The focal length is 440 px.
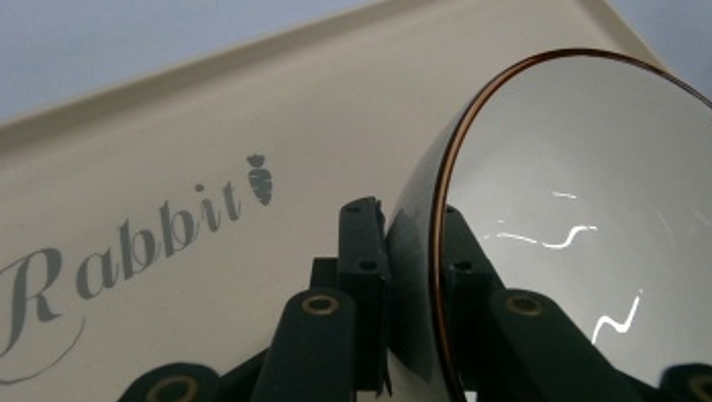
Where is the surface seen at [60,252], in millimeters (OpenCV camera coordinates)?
(-88, 15, 129)

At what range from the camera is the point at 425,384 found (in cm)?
6.8

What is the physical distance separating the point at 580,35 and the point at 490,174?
200 mm

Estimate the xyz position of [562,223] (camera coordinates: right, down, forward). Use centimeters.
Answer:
(6.1, 0.7, 13.1)

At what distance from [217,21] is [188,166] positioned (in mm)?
70

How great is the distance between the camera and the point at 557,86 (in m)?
0.096

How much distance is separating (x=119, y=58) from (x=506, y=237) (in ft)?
0.495

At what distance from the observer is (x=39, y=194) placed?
0.133 meters

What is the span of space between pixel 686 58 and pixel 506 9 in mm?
152

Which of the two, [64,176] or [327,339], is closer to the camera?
[327,339]

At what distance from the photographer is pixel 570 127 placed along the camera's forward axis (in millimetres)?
107

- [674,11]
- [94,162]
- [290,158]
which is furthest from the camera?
[674,11]

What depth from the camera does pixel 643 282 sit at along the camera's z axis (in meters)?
0.120

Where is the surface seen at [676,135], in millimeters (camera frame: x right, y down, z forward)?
(73, -15, 101)

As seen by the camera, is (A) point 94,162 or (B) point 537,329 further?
(A) point 94,162

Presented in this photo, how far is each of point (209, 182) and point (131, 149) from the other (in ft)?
0.090

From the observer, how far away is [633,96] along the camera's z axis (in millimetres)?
97

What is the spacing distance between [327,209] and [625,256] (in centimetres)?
9.6

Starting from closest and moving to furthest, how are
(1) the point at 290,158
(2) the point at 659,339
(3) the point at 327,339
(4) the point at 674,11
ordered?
(3) the point at 327,339 < (2) the point at 659,339 < (1) the point at 290,158 < (4) the point at 674,11

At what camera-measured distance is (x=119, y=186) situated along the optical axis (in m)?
0.142

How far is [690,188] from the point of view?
10.5cm

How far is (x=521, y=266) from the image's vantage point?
0.462 ft
